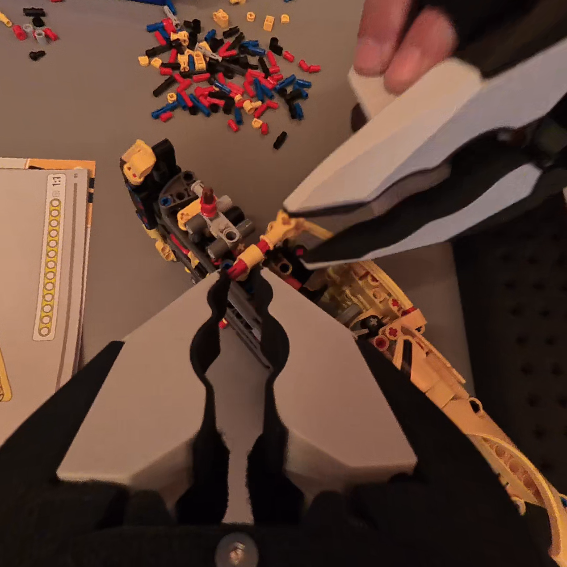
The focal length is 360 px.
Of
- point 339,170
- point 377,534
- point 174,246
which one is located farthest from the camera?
point 174,246

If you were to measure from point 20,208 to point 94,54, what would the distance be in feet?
0.510

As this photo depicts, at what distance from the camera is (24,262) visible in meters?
0.234

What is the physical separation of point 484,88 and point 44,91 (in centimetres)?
32.0

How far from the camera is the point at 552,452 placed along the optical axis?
0.254m

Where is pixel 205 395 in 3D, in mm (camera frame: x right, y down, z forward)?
(-18, 25, 76)

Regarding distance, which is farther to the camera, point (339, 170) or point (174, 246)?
point (174, 246)

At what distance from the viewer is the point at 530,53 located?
111 mm

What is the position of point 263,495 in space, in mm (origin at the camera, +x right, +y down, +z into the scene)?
(-14, 136, 220)

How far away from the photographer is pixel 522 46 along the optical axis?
108 mm

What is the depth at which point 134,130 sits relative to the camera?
0.290 meters

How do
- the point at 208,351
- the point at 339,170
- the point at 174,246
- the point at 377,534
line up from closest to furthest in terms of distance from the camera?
the point at 377,534, the point at 208,351, the point at 339,170, the point at 174,246

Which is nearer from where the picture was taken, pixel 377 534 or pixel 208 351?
pixel 377 534

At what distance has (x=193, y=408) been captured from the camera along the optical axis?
2.86 inches

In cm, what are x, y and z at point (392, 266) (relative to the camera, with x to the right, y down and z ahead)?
(8.4, -1.2, 30.1)

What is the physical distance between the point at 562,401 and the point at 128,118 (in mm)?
388

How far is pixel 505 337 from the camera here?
0.913 ft

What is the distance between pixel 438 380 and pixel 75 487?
130mm

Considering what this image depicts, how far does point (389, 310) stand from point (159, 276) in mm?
159

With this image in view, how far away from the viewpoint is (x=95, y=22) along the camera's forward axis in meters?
0.317

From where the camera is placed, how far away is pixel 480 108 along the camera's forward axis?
4.63 inches

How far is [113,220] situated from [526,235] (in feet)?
1.061

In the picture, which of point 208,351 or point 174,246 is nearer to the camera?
point 208,351
